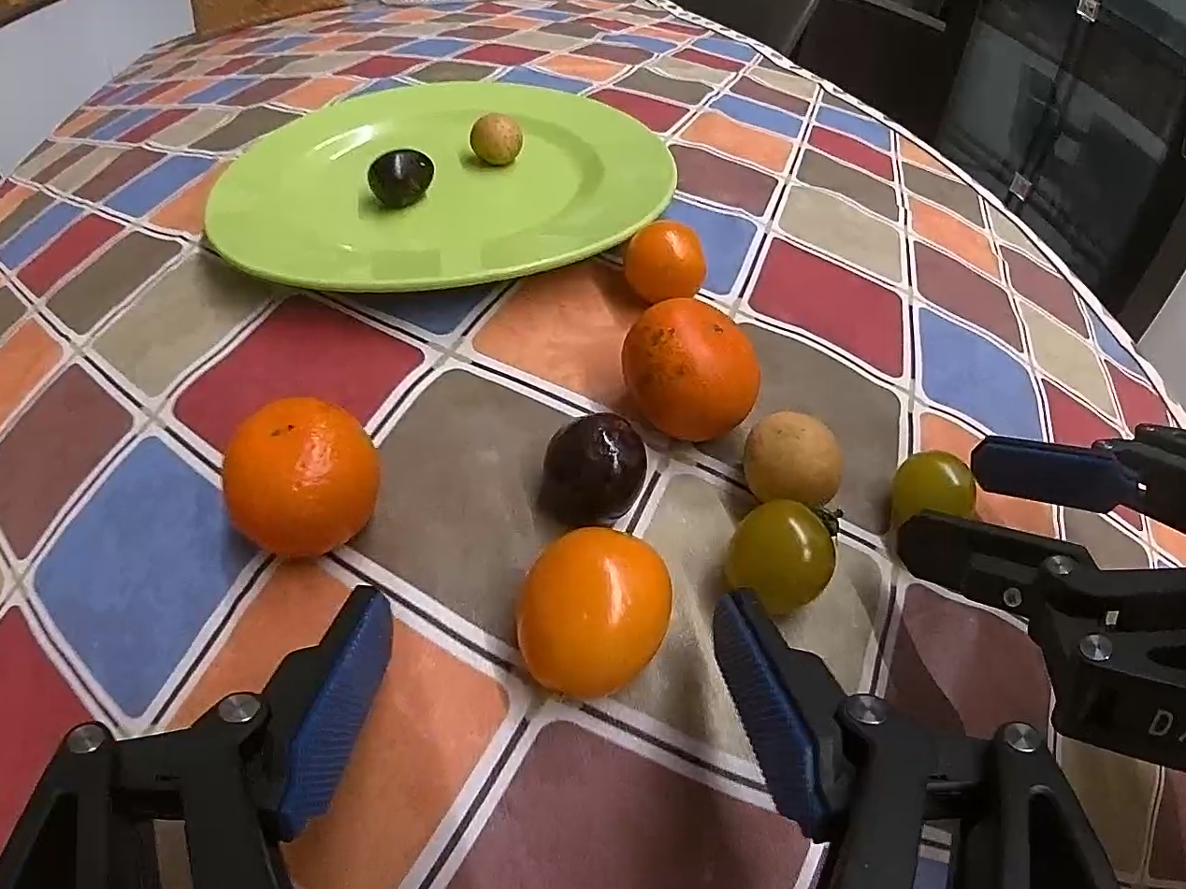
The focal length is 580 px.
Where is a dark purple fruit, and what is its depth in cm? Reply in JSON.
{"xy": [597, 459], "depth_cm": 13.7}
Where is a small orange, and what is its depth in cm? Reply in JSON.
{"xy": [301, 472], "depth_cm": 11.8}
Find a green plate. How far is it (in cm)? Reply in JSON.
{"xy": [296, 215], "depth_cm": 22.3}
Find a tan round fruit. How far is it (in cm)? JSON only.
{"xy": [794, 459], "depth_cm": 13.7}
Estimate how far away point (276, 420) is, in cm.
12.3
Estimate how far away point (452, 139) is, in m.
0.276
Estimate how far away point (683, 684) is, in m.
0.123
